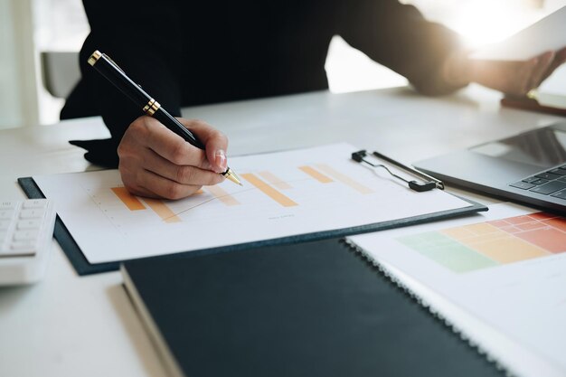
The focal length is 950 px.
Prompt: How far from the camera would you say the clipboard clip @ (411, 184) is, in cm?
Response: 68.9 centimetres

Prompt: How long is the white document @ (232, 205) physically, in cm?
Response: 27.4 centimetres

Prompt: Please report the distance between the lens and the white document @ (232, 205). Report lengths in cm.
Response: 65.0 centimetres

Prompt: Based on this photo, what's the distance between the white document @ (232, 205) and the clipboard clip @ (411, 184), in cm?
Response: 13.4 centimetres

